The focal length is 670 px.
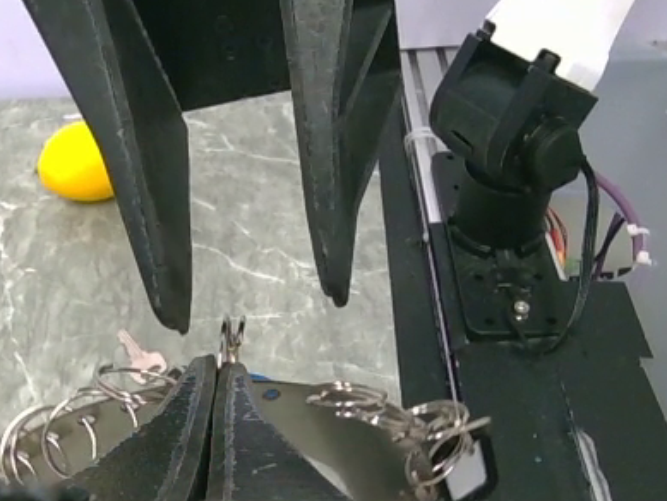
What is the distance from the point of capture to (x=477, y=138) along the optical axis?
42.8cm

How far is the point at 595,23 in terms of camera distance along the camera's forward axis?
1.290 feet

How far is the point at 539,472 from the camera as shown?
1.266 ft

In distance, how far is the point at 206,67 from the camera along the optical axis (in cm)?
19.1

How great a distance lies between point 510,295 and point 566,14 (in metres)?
0.18

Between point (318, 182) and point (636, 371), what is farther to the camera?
point (636, 371)

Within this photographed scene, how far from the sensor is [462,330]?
45.9cm

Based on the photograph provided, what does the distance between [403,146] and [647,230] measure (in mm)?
208

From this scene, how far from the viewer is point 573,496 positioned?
376 mm

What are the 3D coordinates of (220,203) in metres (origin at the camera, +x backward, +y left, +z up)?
(-0.562, 0.096, 0.040)

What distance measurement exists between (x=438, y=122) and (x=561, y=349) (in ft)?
0.54

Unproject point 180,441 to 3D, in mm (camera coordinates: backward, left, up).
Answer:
(-93, 22, -28)

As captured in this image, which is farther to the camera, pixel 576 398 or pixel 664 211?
pixel 664 211

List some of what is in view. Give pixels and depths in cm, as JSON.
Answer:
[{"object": "pinkish key", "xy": [138, 350], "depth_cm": 44.7}]

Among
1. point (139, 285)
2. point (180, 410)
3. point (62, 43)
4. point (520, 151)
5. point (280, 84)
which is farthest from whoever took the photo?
point (139, 285)

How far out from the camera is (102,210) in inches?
21.88

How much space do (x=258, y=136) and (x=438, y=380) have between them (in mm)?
304

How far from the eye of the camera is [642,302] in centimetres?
47.9
